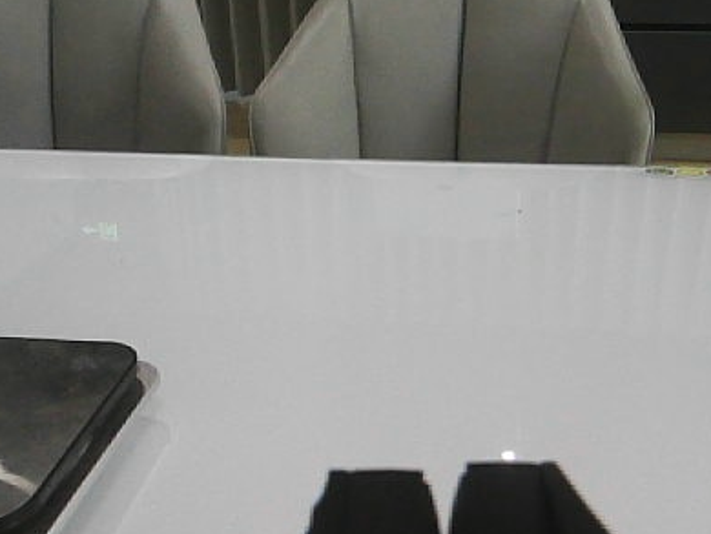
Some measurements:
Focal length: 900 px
Determine whether the surface at (144, 279) is positioned farther from the camera than the surface at (407, 354). Write 1 for yes and 0 for no.
1

What depth would a depth sensor at the camera report for the surface at (677, 338), in millimetres? A rough figure will do. Just the number.
543

Which is nearer to us in this shot, the surface at (4, 177) or the surface at (345, 115)?
surface at (4, 177)

the depth at the surface at (164, 119), in millimetres? A rough figure will do. Just the number.
1144

